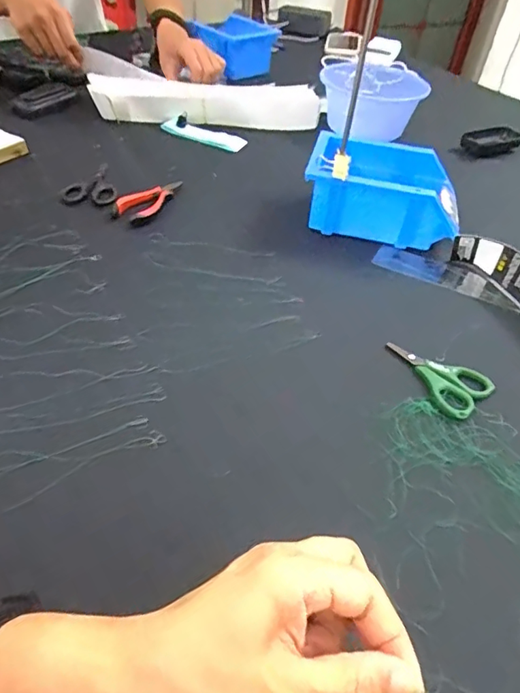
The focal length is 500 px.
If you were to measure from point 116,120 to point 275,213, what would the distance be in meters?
0.34

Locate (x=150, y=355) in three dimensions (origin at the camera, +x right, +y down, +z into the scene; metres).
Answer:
(-0.099, 0.008, 0.449)

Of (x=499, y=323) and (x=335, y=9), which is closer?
(x=499, y=323)

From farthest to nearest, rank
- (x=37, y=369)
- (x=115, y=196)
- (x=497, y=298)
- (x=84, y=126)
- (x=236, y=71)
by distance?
(x=236, y=71) > (x=84, y=126) > (x=115, y=196) > (x=497, y=298) > (x=37, y=369)

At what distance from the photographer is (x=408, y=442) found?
39.4 centimetres

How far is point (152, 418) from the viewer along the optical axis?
0.40 meters

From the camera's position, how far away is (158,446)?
0.38 meters

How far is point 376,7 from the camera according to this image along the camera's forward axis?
2.36 meters

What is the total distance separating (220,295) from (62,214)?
23.2 centimetres

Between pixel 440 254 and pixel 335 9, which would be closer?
pixel 440 254

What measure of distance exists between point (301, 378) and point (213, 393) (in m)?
0.08

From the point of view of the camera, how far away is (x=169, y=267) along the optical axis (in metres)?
0.54

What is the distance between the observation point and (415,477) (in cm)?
37.2

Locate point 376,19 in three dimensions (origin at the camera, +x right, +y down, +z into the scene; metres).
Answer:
(0.559, -1.577, 2.394)

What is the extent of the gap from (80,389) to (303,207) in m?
0.37

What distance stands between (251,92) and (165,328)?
52.3 cm

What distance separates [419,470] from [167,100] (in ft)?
2.22

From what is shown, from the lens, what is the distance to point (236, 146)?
2.521 ft

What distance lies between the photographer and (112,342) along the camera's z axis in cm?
46.0

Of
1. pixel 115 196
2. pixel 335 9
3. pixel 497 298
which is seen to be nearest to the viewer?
pixel 497 298

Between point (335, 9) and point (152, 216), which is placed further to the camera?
point (335, 9)

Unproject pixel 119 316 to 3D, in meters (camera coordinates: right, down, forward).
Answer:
(-0.137, -0.029, 0.484)

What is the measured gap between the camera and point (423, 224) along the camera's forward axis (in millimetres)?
569
